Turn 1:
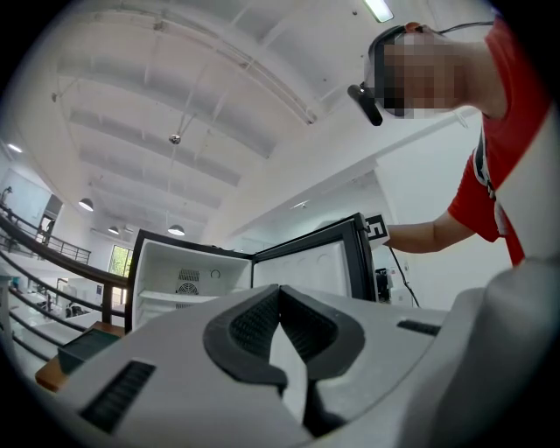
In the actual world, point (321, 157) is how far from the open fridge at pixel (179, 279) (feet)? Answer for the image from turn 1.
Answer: 6.1
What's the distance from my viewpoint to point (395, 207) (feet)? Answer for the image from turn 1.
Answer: 3.2
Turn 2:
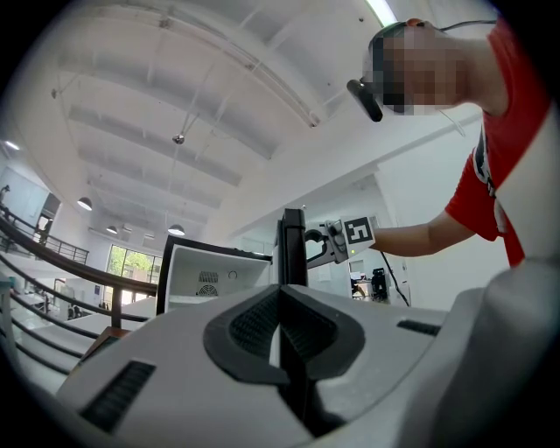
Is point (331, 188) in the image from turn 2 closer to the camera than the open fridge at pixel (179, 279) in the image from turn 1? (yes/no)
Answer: no
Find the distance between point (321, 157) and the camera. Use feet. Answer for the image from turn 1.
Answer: 5.2
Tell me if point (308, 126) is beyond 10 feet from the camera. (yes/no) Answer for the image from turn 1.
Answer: no
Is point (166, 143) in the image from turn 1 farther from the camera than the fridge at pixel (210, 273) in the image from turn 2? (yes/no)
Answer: yes
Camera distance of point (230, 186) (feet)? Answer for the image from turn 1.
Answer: 11.7
